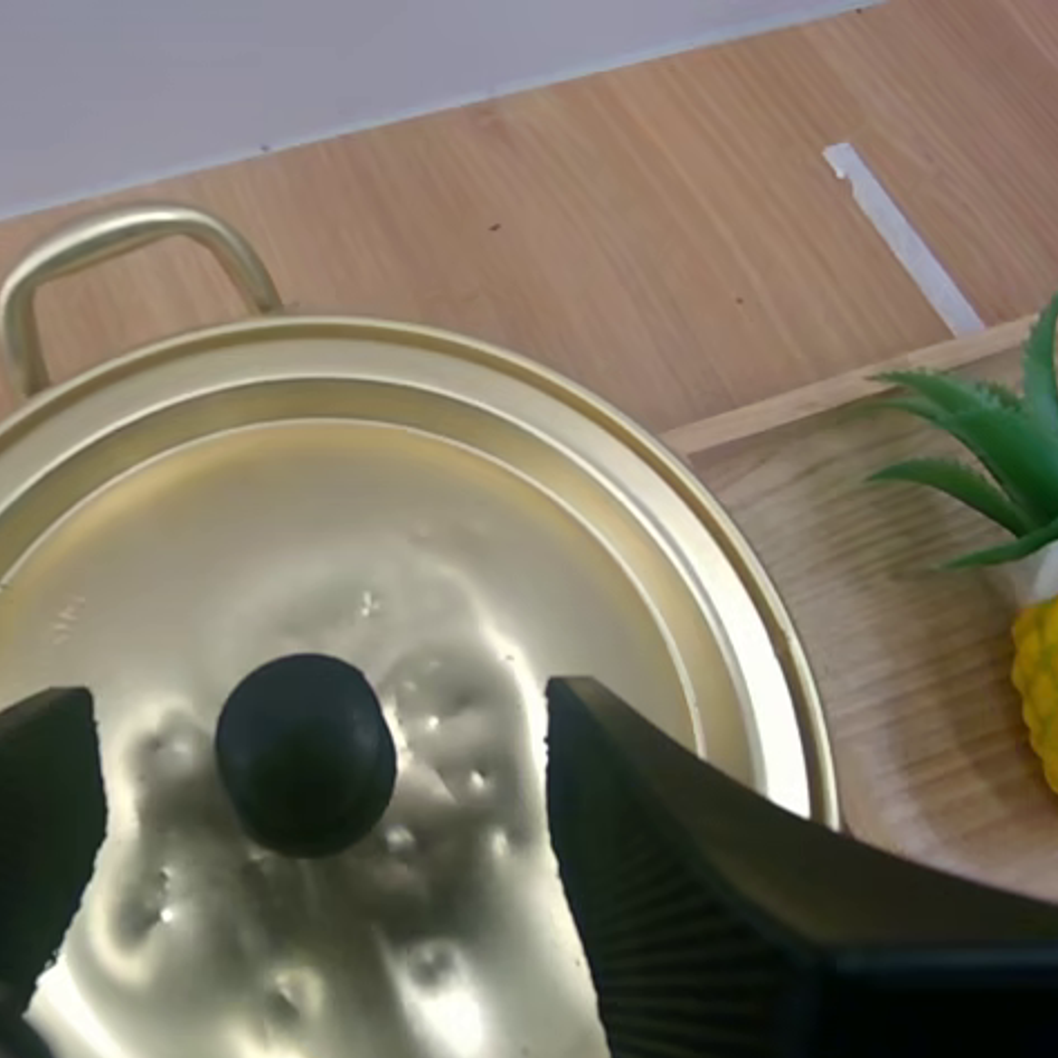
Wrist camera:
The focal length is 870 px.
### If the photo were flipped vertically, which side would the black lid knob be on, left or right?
Left.

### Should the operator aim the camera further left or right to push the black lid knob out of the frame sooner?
Right.

